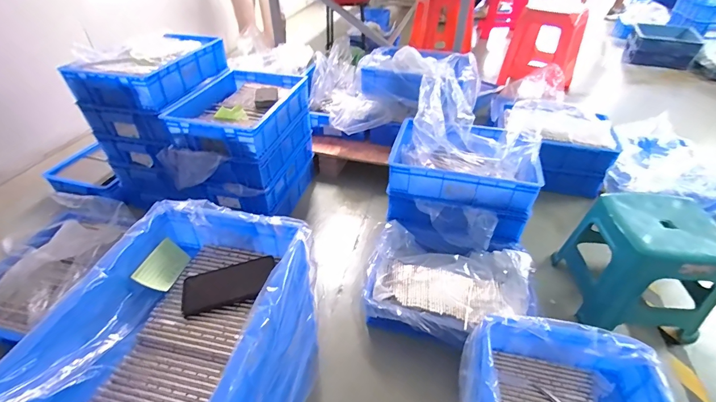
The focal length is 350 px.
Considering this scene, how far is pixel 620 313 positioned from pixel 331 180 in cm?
106.7

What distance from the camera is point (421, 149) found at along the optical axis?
1.052 metres

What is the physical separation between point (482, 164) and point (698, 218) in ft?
1.685

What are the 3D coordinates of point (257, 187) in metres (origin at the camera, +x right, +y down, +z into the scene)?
(-0.308, -0.041, 1.067)

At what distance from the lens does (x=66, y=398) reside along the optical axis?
19.89 inches

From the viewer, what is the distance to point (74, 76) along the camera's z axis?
1010 mm

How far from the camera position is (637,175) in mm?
1235

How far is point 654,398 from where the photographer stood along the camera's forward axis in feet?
2.021

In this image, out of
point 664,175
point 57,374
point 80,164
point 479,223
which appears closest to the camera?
point 57,374

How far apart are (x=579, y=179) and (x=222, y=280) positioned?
125.8 cm

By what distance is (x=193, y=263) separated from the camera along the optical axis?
68.4 centimetres

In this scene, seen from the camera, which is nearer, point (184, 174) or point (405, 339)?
point (405, 339)

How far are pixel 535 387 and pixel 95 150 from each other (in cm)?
177.8

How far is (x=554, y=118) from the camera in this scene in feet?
4.339

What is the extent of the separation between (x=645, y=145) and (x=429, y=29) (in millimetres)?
1428

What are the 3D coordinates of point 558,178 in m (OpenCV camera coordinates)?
(0.731, -0.082, 1.273)

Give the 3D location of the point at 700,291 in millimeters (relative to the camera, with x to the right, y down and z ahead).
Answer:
(829, 219, 846)

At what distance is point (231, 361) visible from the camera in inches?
17.65

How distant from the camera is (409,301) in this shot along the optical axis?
33.98 inches

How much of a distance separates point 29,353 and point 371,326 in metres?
0.678

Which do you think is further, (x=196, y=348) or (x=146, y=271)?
(x=146, y=271)

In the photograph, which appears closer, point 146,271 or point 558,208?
point 146,271

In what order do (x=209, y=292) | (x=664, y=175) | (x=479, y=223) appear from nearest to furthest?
(x=209, y=292), (x=479, y=223), (x=664, y=175)
